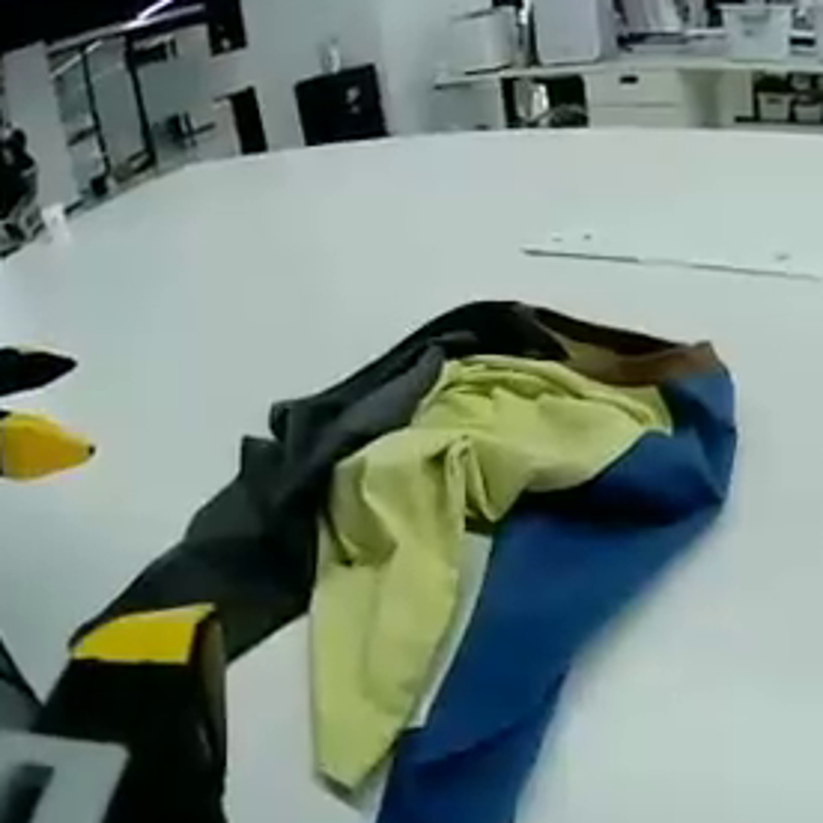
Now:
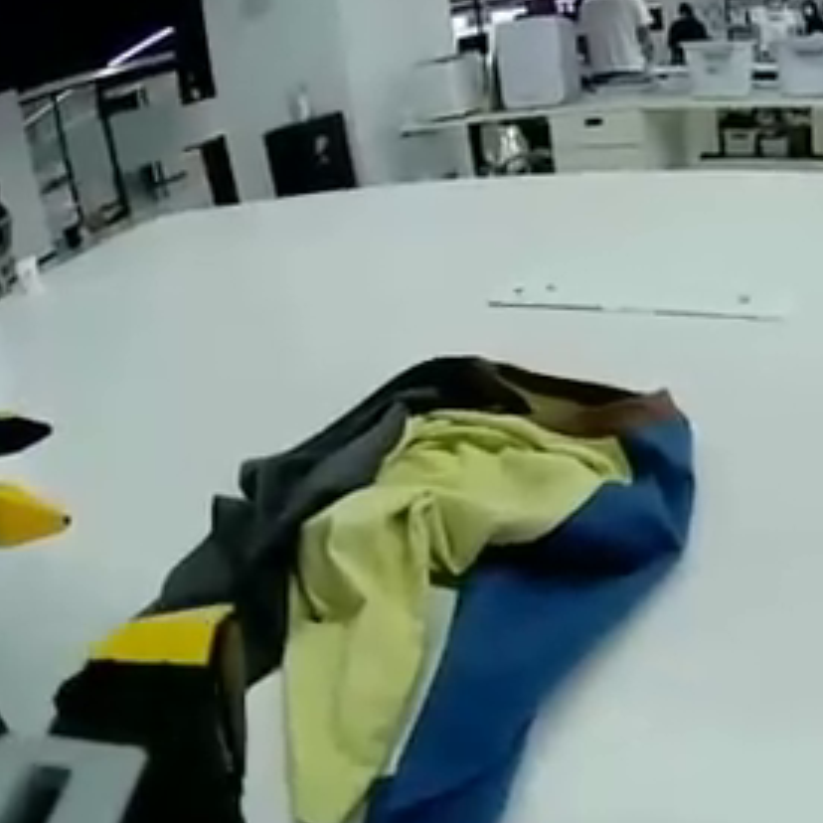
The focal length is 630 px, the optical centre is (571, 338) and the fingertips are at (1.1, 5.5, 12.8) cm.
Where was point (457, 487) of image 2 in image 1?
[494, 432]
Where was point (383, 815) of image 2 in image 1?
[409, 768]
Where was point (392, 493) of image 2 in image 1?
[428, 436]
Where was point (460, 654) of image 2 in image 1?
[494, 602]
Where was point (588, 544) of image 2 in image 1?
[627, 493]
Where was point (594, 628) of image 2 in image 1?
[632, 579]
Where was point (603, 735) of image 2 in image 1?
[640, 687]
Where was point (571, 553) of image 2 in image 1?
[609, 501]
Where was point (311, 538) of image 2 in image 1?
[344, 479]
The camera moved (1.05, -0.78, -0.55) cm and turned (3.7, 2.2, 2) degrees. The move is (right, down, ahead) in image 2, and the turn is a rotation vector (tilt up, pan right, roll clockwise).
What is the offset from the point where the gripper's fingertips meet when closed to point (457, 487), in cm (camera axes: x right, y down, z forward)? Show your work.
Same point in image 1: (494, 432)
Lens distortion: too large to triangulate
Estimated depth ≈ 37.0 cm
Right of the camera ≈ -6.9 cm
Down from the camera ≈ 9.0 cm
Offset = (right, down, depth) - fingertips = (-6.9, 9.0, 37.0) - (1.1, 5.5, 12.8) = (-8.0, 3.5, 24.2) cm
If I closed now, would that point be between the fingertips? no
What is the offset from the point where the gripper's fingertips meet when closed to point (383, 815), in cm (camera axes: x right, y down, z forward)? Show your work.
Same point in image 1: (409, 768)
Lens distortion: too large to triangulate
Estimated depth ≈ 17.0 cm
Right of the camera ≈ -6.7 cm
Down from the camera ≈ 17.1 cm
Offset = (right, down, depth) - fingertips = (-6.7, 17.1, 17.0) - (1.1, 5.5, 12.8) = (-7.8, 11.6, 4.2) cm
If I closed now, would that point be between the fingertips? no
